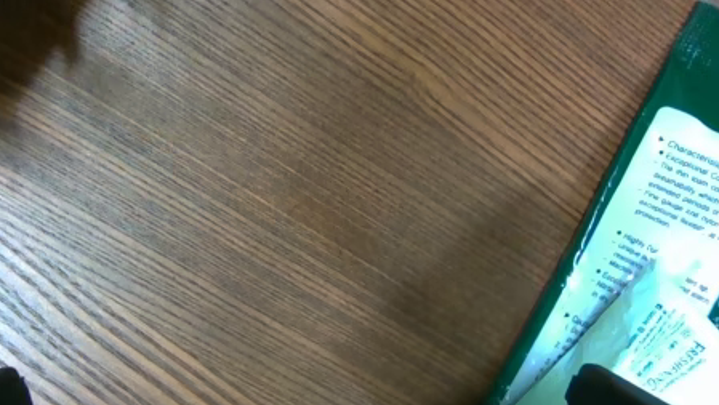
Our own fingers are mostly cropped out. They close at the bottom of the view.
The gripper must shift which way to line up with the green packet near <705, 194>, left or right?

I'd say right.

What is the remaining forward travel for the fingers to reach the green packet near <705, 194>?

Approx. 9.0 centimetres.

